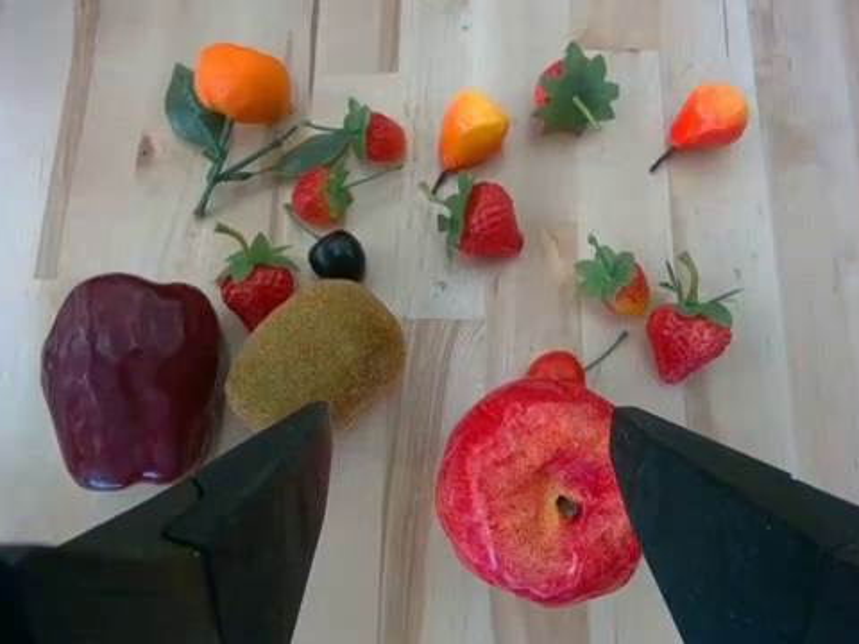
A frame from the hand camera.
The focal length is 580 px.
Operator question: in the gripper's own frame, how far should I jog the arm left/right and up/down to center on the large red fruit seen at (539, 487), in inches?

1.1 in right / 2.2 in down.

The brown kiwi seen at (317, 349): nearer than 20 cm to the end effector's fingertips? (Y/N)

Y.

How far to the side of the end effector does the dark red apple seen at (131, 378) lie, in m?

0.114 m left.

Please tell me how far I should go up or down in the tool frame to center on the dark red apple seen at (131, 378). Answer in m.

0.033 m down.

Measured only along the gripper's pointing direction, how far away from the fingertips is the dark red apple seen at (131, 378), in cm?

Roughly 9.2 cm.

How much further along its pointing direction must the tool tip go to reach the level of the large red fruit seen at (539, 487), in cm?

Roughly 6.0 cm.

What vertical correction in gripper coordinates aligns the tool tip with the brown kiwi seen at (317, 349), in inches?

1.0 in down.

